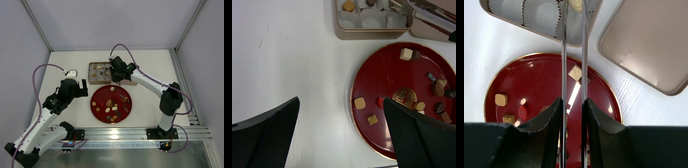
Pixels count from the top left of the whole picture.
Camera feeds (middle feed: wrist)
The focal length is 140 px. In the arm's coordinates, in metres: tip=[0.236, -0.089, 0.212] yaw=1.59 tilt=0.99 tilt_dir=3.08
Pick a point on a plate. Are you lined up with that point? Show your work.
Plate: pixel (386, 77)
Where the gripper would land, going straight down: (333, 100)
Gap right in the picture: about 0.138 m
Gap up in the picture: about 0.061 m
Picture right, in the arm's axes = (cos(yaw), sin(yaw)) = (cos(1.59), sin(1.59)) = (-0.019, 1.000)
Picture up, in the arm's axes = (-sin(yaw), cos(yaw)) = (-1.000, -0.019)
Move = gap right * picture right + gap up * picture up = 0.138 * (-0.019, 1.000) + 0.061 * (-1.000, -0.019) = (-0.064, 0.137) m
Target = tip + move = (0.236, -0.089) + (-0.064, 0.137) = (0.172, 0.048) m
Distance to move = sqrt((-0.064)^2 + 0.137^2) = 0.151 m
Lined up (within 0.02 m)? 0.151 >= 0.02, so no
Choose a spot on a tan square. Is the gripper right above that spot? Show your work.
Tan square: pixel (360, 103)
Where the gripper would land, going straight down: (333, 100)
Gap right in the picture: about 0.066 m
Gap up in the picture: about -0.005 m
Picture right, in the arm's axes = (cos(yaw), sin(yaw)) = (cos(1.59), sin(1.59)) = (-0.019, 1.000)
Picture up, in the arm's axes = (-sin(yaw), cos(yaw)) = (-1.000, -0.019)
Move = gap right * picture right + gap up * picture up = 0.066 * (-0.019, 1.000) + (-0.005) * (-1.000, -0.019) = (0.004, 0.066) m
Target = tip + move = (0.236, -0.089) + (0.004, 0.066) = (0.240, -0.023) m
Distance to move = sqrt(0.004^2 + 0.066^2) = 0.066 m
Lined up (within 0.02 m)? 0.066 >= 0.02, so no
